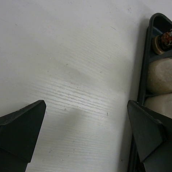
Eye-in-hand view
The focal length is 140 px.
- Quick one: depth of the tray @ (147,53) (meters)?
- around 0.249 m
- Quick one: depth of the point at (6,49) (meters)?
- around 0.163 m
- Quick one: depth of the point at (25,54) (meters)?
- around 0.171 m
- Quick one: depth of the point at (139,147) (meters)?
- around 0.113 m
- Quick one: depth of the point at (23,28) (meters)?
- around 0.176 m
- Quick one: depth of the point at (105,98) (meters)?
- around 0.214 m
